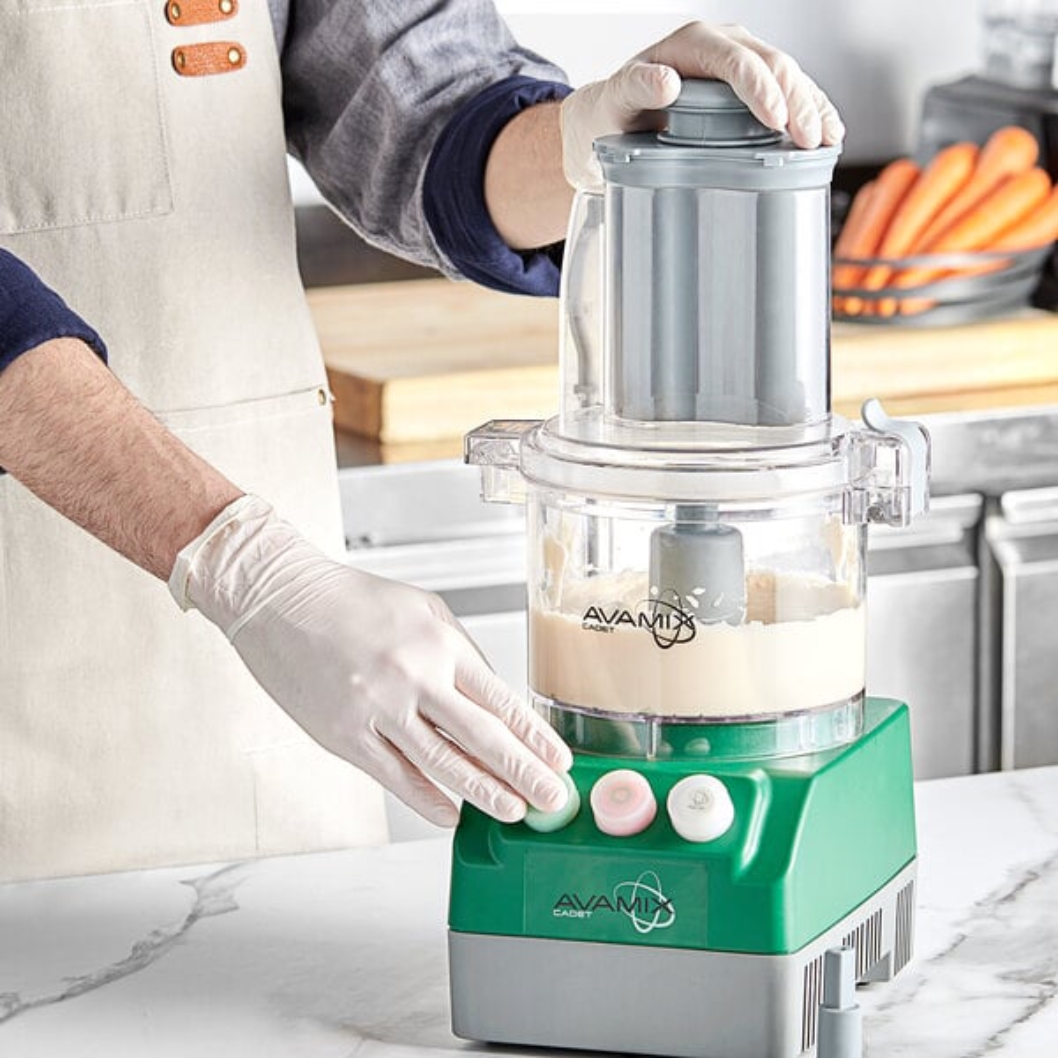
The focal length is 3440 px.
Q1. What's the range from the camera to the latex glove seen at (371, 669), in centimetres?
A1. 173.8 centimetres, roughly.

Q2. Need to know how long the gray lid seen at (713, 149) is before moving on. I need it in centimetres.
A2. 12.1 centimetres end to end.

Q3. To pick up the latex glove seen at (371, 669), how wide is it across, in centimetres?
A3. I'd say 9.2 centimetres.

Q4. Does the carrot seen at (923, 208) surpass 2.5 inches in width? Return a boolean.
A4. false

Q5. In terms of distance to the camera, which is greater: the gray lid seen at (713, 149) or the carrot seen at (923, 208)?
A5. It would be the carrot.

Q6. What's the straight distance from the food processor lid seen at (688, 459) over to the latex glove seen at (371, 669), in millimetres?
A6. Around 194 millimetres, point to point.

